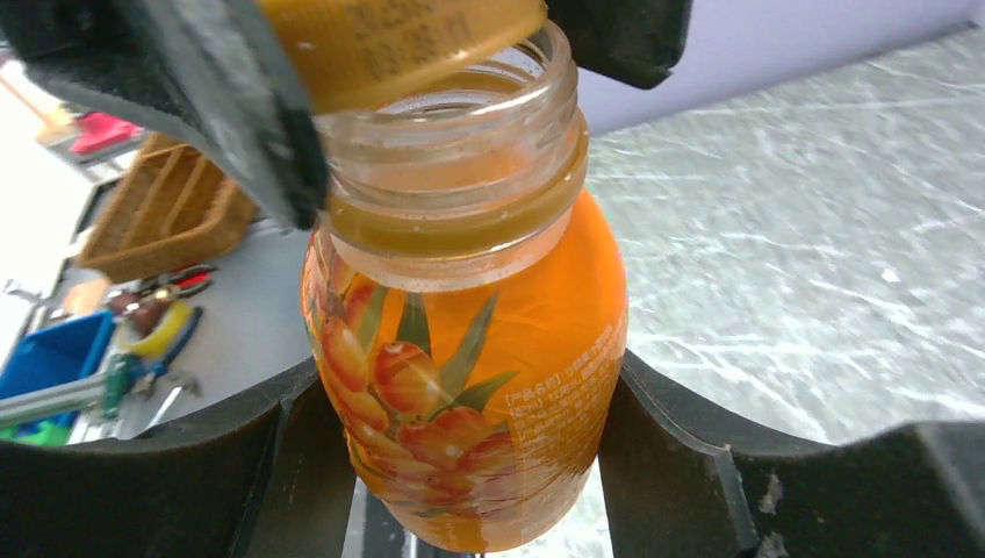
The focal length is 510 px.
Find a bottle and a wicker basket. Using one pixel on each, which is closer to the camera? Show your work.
Bottle: pixel (462, 281), depth ≈ 6.9 cm
Wicker basket: pixel (175, 217), depth ≈ 82.4 cm
Depths: 6.9 < 82.4
Closer to the camera: bottle
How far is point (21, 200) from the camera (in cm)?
240.1
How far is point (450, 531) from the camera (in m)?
0.103
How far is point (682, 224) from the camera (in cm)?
59.9
